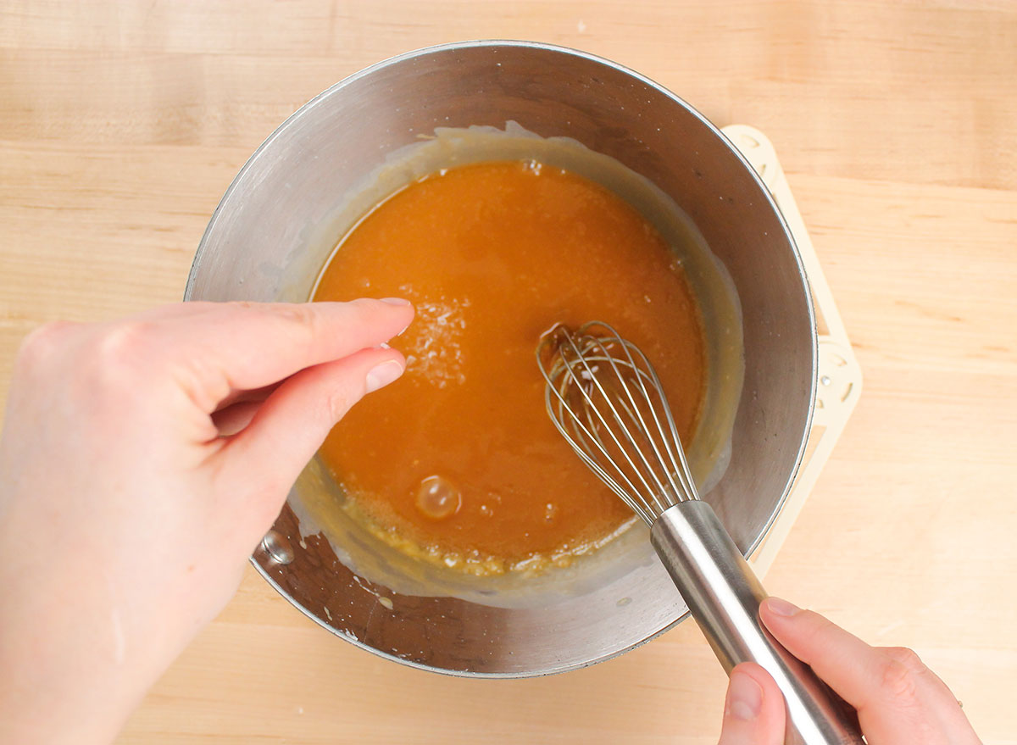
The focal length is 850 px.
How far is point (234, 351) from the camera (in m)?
0.206
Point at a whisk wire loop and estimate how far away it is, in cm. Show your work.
Pixel: (614, 415)
Endpoints: (559, 325), (671, 505)
Apparent span = √((671 - 559)² + (505 - 325)²) = 212 px
Actual span ≈ 8.0 cm
Depth = focal length · actual span / apparent span = 850 · 8.0 / 212 = 32.1 cm
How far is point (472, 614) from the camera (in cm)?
30.7
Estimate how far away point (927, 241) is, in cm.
33.5
